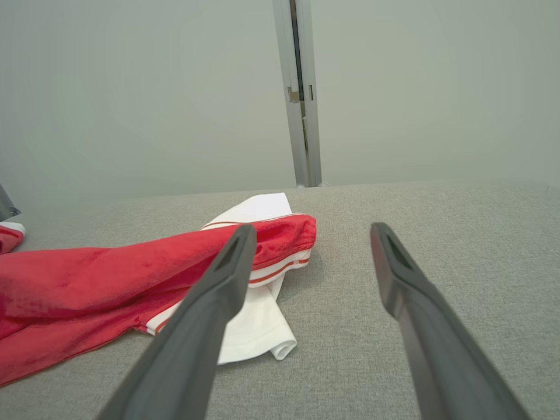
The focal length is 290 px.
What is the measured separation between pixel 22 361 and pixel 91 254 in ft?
0.338

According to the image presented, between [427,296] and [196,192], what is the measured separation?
863 mm

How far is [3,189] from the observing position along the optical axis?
973 millimetres

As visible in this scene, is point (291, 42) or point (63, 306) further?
point (291, 42)

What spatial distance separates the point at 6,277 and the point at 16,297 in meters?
0.020

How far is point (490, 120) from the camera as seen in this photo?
0.669 meters

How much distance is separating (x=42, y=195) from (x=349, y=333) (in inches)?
43.54

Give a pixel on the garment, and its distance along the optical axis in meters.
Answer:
[74, 280], 0.279 meters

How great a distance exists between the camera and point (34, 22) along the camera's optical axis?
71.3 cm

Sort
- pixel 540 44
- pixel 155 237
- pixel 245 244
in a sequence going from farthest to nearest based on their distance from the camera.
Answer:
1. pixel 540 44
2. pixel 155 237
3. pixel 245 244

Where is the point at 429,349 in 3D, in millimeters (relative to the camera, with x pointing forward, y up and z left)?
(62, -31, -34)

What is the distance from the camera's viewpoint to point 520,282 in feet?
0.844

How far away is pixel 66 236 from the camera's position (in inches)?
18.10

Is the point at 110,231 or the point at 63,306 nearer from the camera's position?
the point at 63,306

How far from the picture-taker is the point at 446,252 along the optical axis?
1.002ft

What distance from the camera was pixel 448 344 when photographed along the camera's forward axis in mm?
61

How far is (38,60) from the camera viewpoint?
0.757 m

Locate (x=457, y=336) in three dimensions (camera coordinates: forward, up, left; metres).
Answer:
(0.062, -0.029, -0.040)
